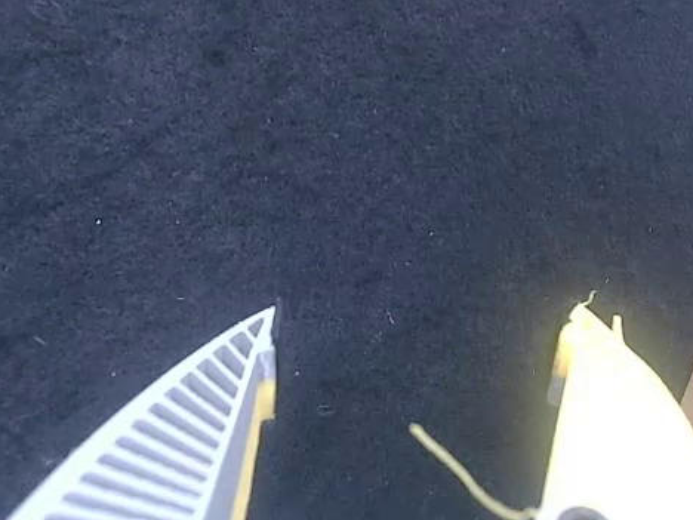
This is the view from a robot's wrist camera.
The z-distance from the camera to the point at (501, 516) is 7.4 in.
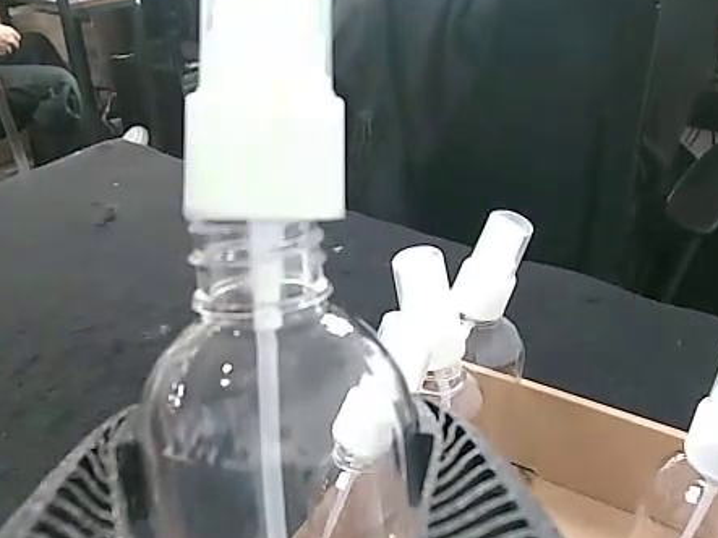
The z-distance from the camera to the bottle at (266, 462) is 4.3 in.
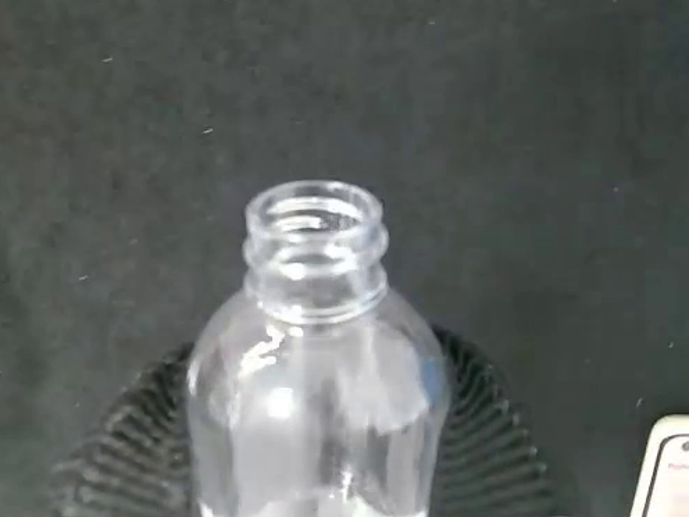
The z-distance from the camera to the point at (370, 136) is 9.2 in.
